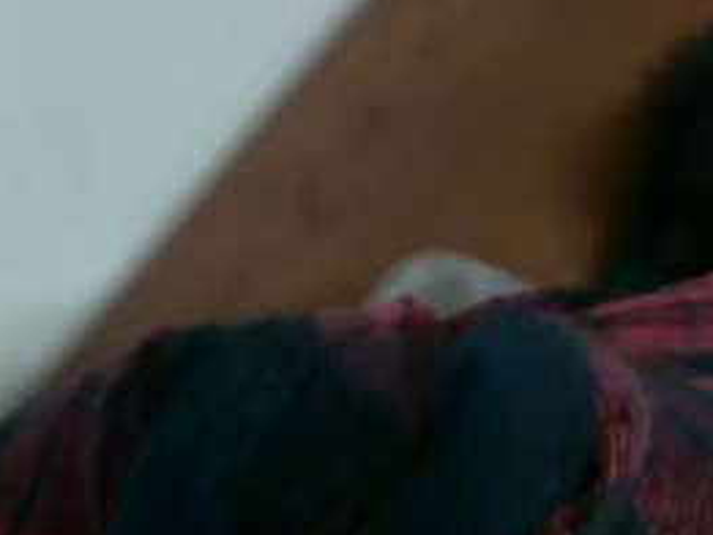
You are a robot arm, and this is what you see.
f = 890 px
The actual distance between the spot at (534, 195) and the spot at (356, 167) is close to 11 centimeters.
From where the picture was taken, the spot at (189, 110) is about 60 centimeters away.
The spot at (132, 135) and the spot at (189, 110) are 5 centimeters apart.
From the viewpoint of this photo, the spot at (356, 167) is 61 centimeters away.
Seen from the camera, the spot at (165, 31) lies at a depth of 55 centimeters.
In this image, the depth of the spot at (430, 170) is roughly 60 centimeters.
